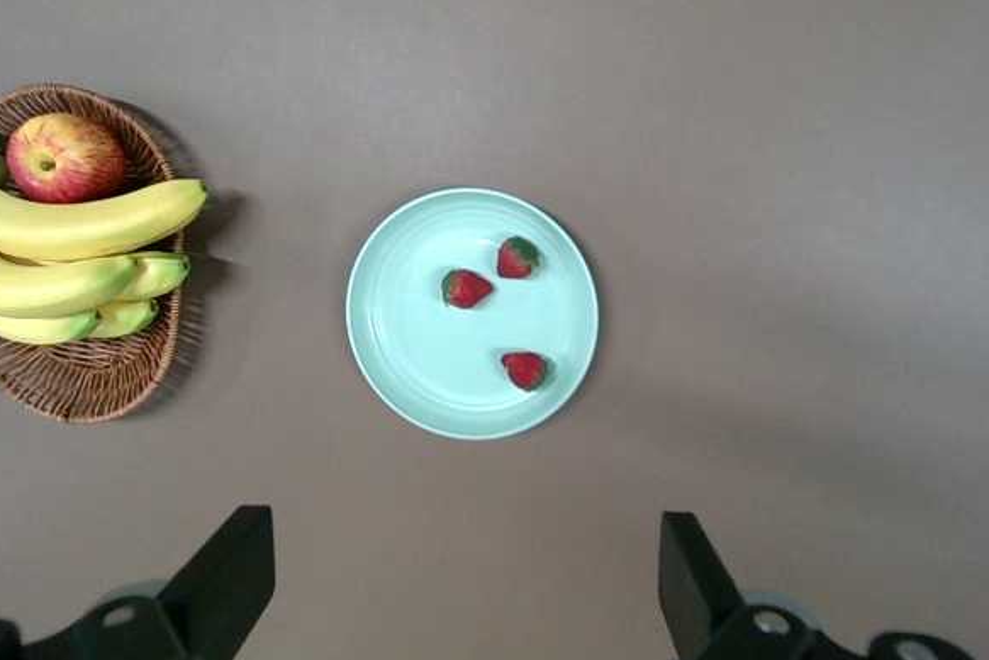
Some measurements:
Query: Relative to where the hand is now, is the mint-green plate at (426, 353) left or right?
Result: left
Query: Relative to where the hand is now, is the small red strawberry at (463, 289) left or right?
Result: left
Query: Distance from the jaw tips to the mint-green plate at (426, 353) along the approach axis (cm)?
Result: 38cm
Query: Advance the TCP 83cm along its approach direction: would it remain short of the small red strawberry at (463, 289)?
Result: no
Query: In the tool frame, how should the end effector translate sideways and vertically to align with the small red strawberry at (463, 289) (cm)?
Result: left 2cm / up 4cm
